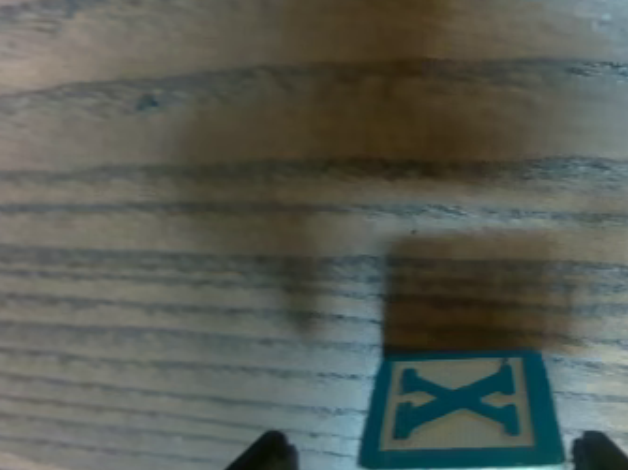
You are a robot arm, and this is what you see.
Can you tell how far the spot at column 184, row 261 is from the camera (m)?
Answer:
around 0.11 metres
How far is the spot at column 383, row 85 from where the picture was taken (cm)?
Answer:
around 9 centimetres
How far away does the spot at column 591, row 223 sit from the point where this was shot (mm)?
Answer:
around 94 millimetres
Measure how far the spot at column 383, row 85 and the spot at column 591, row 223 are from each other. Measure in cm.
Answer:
around 4 centimetres
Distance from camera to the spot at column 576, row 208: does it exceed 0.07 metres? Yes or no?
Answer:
yes
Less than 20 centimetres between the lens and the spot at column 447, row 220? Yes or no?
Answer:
yes
